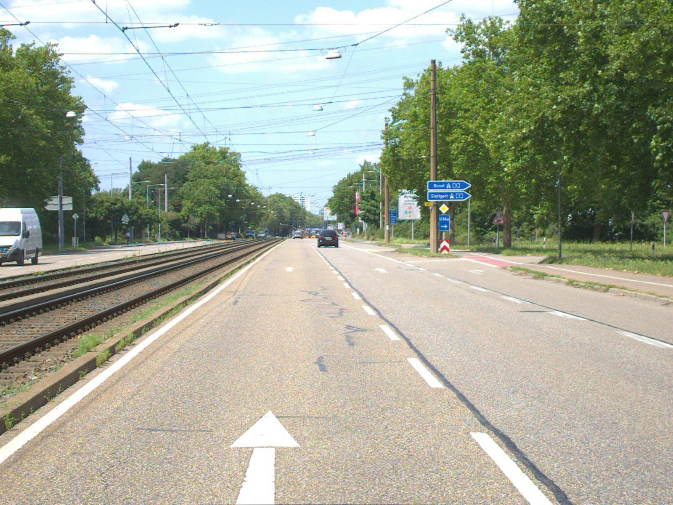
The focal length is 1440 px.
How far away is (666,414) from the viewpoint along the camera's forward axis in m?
12.3

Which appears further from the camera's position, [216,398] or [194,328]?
[194,328]

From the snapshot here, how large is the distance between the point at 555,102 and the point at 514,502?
2066 inches

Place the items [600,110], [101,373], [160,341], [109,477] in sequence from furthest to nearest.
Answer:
[600,110], [160,341], [101,373], [109,477]

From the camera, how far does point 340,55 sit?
5173cm

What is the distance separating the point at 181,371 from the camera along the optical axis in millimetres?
15268

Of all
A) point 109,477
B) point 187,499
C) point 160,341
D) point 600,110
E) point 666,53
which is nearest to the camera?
point 187,499

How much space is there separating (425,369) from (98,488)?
25.6 ft

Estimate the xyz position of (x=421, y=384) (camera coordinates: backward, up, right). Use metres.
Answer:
(-14.38, -1.31, 0.85)

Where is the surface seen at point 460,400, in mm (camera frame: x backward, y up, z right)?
(-12967, -1323, 1112)

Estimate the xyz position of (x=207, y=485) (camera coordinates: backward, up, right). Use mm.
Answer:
(-8704, -1399, -778)

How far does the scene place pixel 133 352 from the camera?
17.3 meters

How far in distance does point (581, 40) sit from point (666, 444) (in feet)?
143

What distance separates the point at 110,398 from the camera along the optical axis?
42.3 feet

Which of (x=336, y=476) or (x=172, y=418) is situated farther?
(x=172, y=418)

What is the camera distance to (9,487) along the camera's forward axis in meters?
8.53

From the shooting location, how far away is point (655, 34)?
124ft

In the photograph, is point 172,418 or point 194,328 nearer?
point 172,418

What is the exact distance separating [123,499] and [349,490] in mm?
1322

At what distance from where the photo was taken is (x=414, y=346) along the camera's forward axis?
1895cm

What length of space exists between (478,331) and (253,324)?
361 cm

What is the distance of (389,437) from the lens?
35.3 ft

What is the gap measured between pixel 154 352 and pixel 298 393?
4.42 m
